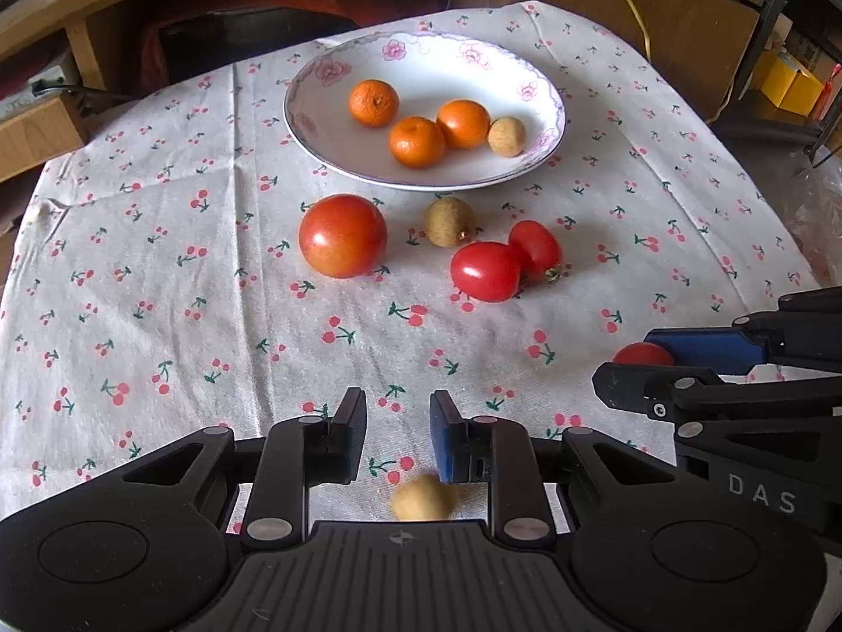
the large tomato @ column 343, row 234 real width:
4.3 cm
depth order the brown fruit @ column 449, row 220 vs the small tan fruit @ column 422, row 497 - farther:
the brown fruit
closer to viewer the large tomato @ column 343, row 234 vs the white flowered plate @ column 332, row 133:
the large tomato
